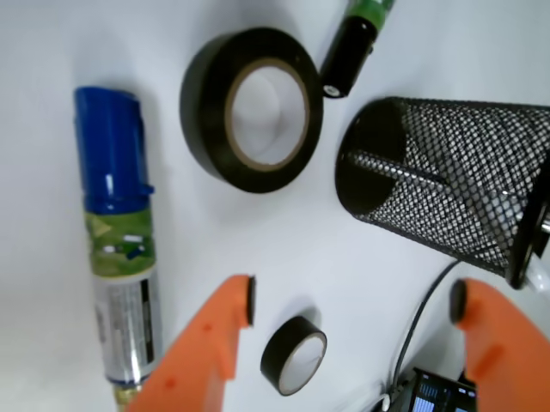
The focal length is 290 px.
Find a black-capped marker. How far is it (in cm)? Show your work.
Position in the image: (348, 51)
Endpoints: (334, 37), (370, 53)
Apparent size = sqrt((370 - 334)^2 + (53 - 37)^2) = 39 px
Physical size ≈ 1.9 cm
Distance from the camera = focal length * physical size / apparent size = 290 * 1.9 / 39 = 14.1 cm
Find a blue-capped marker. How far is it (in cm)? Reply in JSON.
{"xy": [116, 249], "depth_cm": 9.1}
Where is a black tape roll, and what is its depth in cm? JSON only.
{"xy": [252, 106], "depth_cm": 12.7}
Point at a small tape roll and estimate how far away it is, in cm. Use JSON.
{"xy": [294, 355], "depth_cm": 18.8}
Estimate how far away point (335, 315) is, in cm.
24.5
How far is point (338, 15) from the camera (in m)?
0.146
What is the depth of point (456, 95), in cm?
27.0
